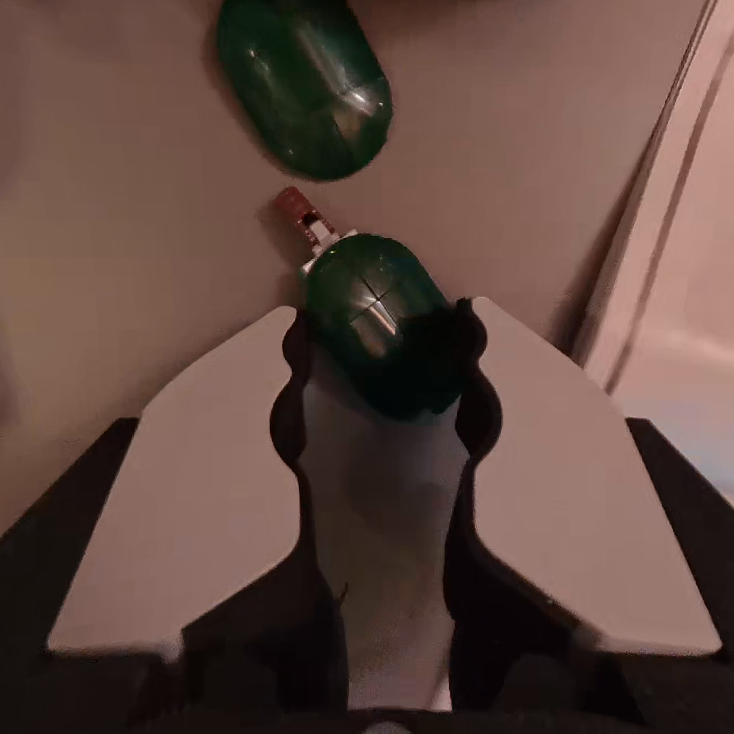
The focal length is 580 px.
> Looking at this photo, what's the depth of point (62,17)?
0.139 m
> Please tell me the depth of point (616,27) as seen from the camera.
0.136 m
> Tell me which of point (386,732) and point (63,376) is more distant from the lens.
point (63,376)
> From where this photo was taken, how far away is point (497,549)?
0.071 m
